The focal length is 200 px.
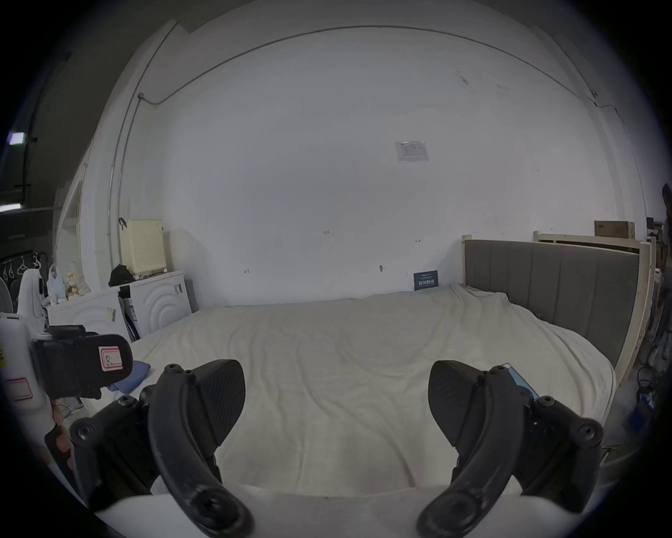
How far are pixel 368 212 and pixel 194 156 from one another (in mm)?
1659

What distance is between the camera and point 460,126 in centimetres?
107.4

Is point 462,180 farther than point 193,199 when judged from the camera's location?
No

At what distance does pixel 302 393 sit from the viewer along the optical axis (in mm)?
458

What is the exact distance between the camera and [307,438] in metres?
0.314

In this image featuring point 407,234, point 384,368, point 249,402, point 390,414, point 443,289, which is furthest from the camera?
point 407,234

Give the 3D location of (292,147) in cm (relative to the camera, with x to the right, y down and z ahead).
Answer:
(-32.0, -89.1, 125.9)

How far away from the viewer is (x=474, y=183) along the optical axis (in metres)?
1.141

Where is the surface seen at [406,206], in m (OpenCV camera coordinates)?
(0.476, -0.421, 1.241)

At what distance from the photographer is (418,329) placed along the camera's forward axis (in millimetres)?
716

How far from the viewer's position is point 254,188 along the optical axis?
1330mm

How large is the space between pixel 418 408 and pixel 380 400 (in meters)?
0.096

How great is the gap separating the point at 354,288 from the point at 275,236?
25.86 inches

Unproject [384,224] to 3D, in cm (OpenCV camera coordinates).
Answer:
(32.0, -29.8, 127.5)

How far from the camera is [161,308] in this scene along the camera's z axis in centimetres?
107.4

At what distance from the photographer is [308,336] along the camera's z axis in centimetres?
79.7

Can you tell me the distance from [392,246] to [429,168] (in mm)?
625

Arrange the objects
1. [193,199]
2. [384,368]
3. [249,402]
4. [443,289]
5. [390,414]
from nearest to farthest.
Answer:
[390,414] → [249,402] → [384,368] → [443,289] → [193,199]

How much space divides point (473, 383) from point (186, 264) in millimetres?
2015

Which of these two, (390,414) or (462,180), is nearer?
(390,414)

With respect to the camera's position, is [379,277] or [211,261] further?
[211,261]

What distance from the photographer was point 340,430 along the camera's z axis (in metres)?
0.332

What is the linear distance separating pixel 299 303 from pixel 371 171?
3.343ft
